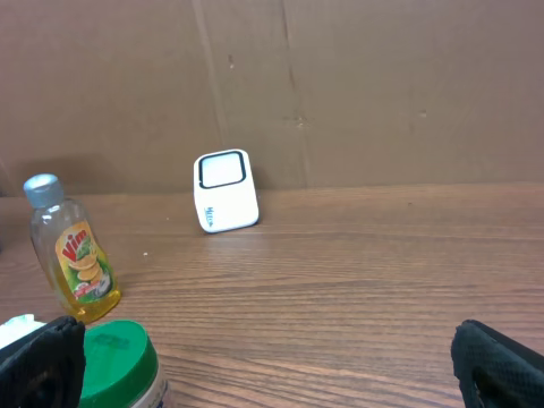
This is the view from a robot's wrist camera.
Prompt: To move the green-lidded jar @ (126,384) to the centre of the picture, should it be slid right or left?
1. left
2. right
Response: 2. right

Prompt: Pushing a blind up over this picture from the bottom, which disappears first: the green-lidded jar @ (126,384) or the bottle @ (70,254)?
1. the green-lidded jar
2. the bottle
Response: 1. the green-lidded jar

